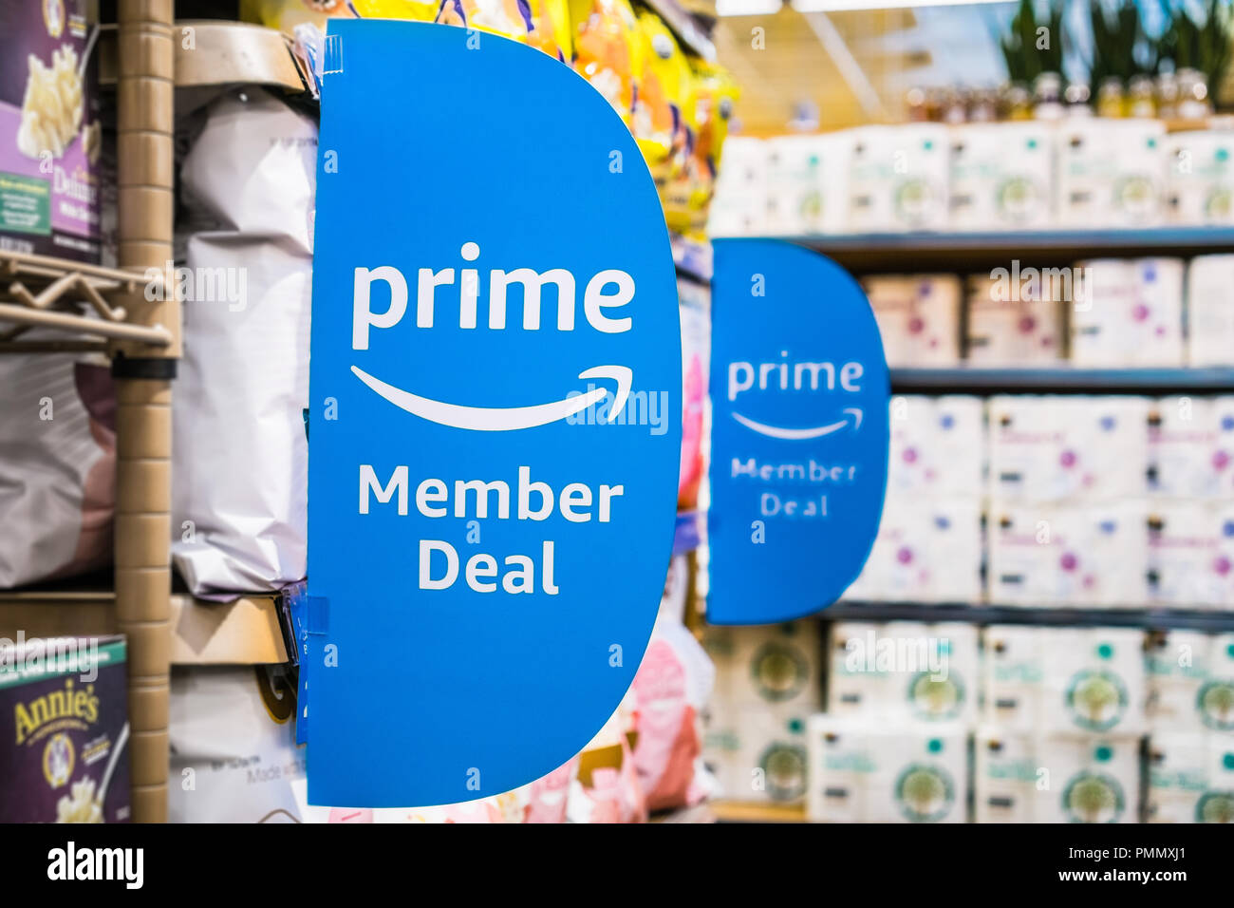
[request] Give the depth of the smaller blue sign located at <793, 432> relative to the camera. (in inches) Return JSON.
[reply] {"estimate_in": 63}
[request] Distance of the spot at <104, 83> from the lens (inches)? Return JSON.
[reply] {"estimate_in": 39}
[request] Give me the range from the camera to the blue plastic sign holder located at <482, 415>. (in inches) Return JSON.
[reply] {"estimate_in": 37}
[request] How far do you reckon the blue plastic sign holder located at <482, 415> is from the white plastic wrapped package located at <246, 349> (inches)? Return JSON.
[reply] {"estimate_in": 6}
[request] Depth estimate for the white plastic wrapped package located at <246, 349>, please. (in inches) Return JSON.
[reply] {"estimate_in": 39}
